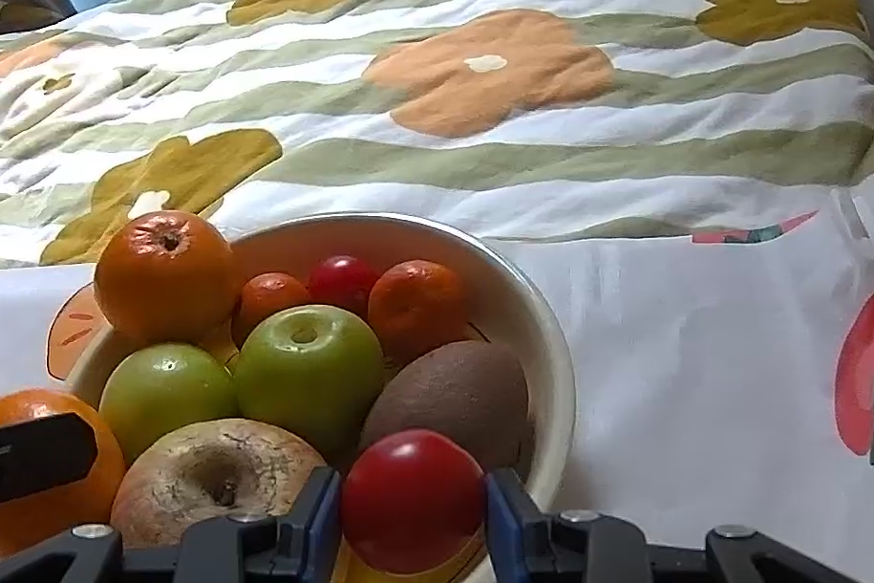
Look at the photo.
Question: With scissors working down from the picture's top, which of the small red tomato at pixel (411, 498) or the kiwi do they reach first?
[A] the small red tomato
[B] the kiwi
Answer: [B] the kiwi

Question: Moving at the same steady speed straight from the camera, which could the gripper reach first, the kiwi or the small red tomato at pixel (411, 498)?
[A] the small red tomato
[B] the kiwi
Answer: [A] the small red tomato

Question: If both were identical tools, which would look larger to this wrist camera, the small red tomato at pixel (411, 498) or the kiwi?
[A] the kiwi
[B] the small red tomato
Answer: [B] the small red tomato

